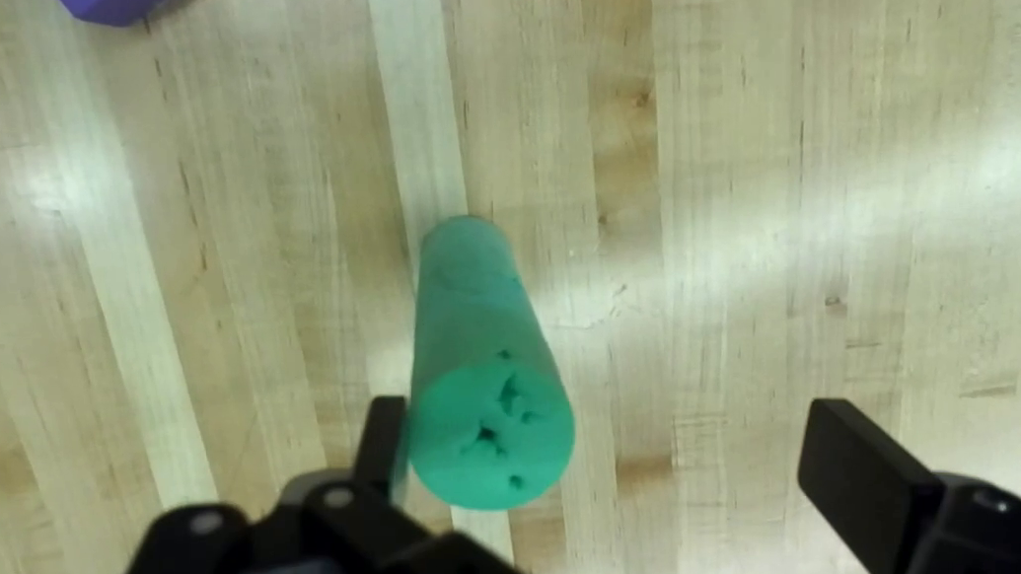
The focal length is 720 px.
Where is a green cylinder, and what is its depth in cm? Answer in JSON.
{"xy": [489, 408], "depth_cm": 15.7}
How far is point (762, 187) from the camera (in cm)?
29.9
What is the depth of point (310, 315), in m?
0.31
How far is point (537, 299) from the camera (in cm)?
31.2
